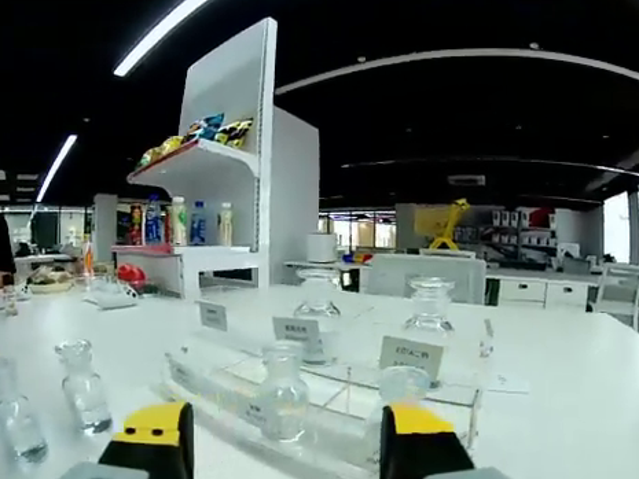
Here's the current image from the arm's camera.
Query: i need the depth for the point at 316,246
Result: Approximately 272.9 centimeters.
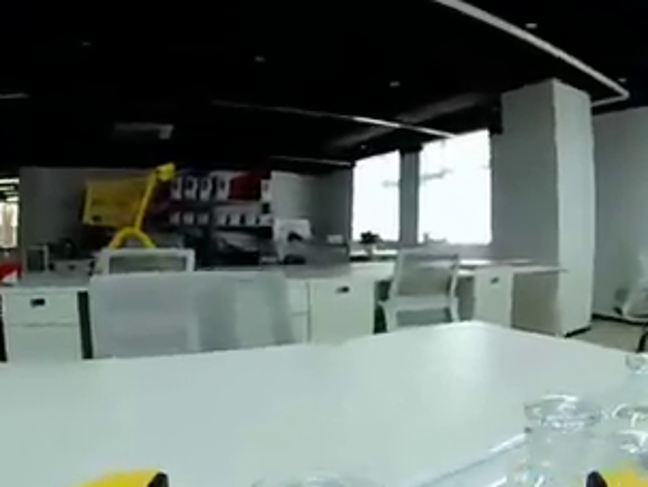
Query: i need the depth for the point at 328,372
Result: Approximately 74.7 centimeters.
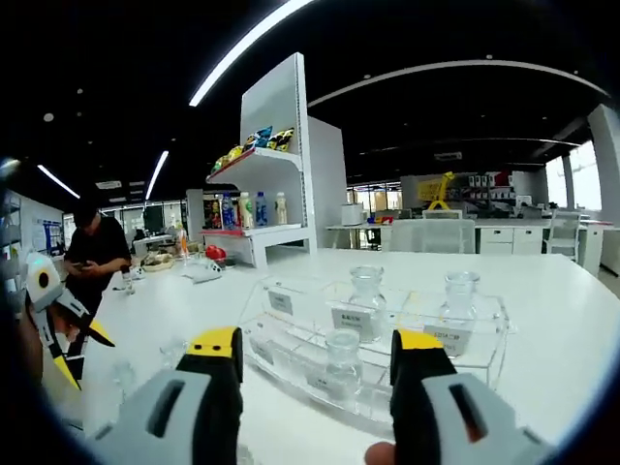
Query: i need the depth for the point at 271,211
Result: Approximately 120.0 centimeters.
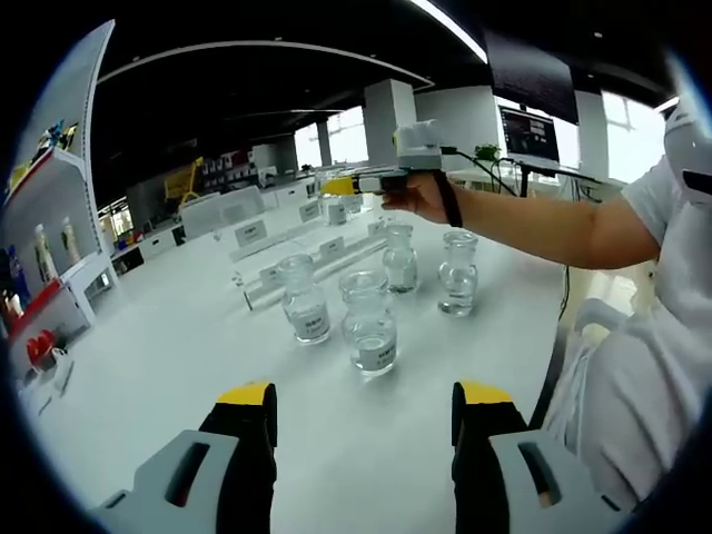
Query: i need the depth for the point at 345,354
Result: Approximately 23.0 centimeters.
